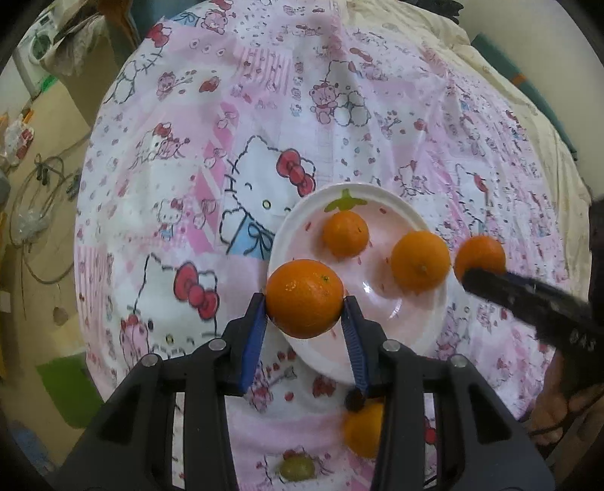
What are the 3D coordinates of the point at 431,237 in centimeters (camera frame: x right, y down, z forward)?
(12.7, -0.5, 20.6)

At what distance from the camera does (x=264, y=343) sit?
0.592 feet

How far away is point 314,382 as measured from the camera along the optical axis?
185 millimetres

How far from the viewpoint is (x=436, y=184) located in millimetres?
284

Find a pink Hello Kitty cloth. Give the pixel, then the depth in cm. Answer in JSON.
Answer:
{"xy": [226, 113], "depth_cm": 21.8}

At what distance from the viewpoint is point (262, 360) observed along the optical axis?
0.177 meters

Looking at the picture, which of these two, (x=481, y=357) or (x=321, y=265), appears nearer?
(x=321, y=265)

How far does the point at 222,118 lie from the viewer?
0.705 ft

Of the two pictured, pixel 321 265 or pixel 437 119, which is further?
pixel 437 119

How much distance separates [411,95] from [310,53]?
18.7 centimetres

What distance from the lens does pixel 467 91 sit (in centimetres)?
40.3

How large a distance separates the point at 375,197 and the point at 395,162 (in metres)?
0.080

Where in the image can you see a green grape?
(296, 467)

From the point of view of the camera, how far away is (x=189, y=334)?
6.23 inches

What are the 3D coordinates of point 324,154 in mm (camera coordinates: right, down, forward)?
(24, -100, 253)

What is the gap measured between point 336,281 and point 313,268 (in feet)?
0.046

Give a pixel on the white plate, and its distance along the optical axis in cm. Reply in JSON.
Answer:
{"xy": [412, 328], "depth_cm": 21.8}

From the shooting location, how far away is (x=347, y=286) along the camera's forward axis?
0.736 ft

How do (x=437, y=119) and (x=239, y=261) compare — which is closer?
(x=239, y=261)
